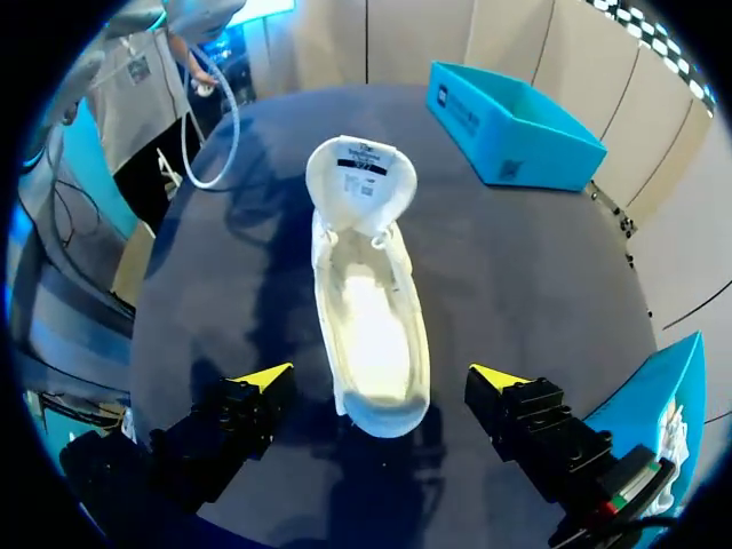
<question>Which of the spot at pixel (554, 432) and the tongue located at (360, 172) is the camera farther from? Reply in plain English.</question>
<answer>Of the spot at pixel (554, 432) and the tongue located at (360, 172), the one sitting further away is the tongue located at (360, 172).</answer>
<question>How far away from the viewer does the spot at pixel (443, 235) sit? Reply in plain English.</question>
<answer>The range from the camera to the spot at pixel (443, 235) is 31.9 cm.</answer>
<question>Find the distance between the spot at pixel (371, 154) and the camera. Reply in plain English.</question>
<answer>The depth of the spot at pixel (371, 154) is 14.4 cm.</answer>
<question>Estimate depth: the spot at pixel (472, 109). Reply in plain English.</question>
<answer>The estimated depth of the spot at pixel (472, 109) from the camera is 33.5 cm.</answer>
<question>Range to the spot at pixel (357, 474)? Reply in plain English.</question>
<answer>Looking through the camera, the spot at pixel (357, 474) is about 18.8 cm away.</answer>
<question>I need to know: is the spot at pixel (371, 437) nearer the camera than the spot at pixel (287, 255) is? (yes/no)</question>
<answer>yes</answer>
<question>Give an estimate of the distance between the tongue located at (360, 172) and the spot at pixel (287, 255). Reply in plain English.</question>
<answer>Straight-line distance, the tongue located at (360, 172) to the spot at pixel (287, 255): 18.3 cm.</answer>
